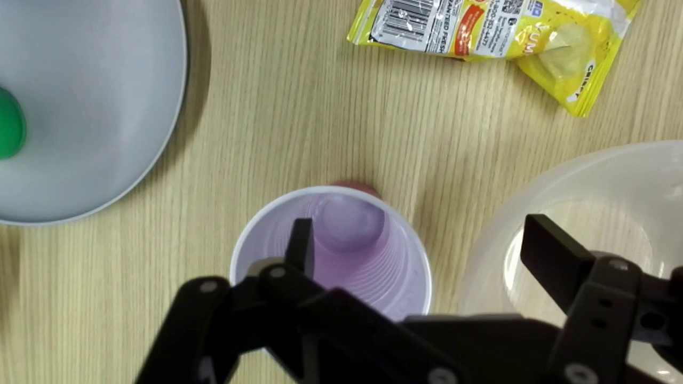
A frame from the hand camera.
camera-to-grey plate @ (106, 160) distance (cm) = 29.2
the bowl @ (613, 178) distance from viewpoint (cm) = 26.8
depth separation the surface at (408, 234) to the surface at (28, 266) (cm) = 11.3
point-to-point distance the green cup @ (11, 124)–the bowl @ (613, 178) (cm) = 42.4
